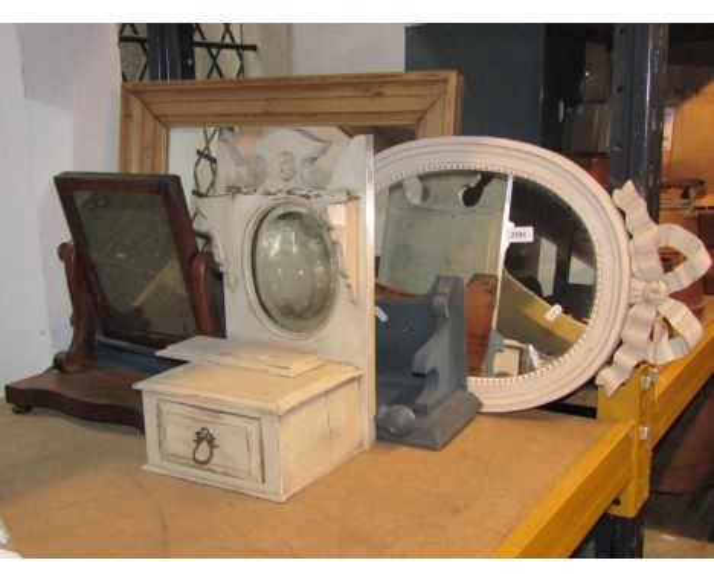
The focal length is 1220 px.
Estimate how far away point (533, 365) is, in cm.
233.6
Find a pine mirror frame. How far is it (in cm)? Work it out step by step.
Position in the image: (287, 107)
Opposite edges: (122, 119), (461, 95)
Span in pixels = sqrt((461 - 122)^2 + (119 - 95)^2) = 340 px
Physical span: about 73.8 cm
Distance = focal length * physical span / span in pixels = 1220 * 73.8 / 340 = 264.8 cm
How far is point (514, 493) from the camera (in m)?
2.00
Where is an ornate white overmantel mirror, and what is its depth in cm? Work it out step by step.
Position in the image: (534, 266)
Opposite edges: (376, 168), (681, 354)
Span in pixels = sqrt((681 - 376)^2 + (354 - 168)^2) = 357 px
Physical span: about 68.5 cm
Distance = focal length * physical span / span in pixels = 1220 * 68.5 / 357 = 234.1 cm
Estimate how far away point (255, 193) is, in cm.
219.0
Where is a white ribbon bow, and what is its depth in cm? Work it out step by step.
Position in the image: (655, 293)
Opposite edges: (609, 396), (633, 185)
Span in pixels = sqrt((633 - 609)^2 + (396 - 185)^2) = 212 px
Physical span: about 38.5 cm
Distance = focal length * physical span / span in pixels = 1220 * 38.5 / 212 = 221.6 cm
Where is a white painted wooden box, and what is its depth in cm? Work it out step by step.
Position in the image: (252, 426)
Opposite edges: (148, 426), (362, 423)
Span in pixels = sqrt((362 - 148)^2 + (426 - 423)^2) = 214 px
Physical span: about 35.7 cm
Distance = focal length * physical span / span in pixels = 1220 * 35.7 / 214 = 203.5 cm
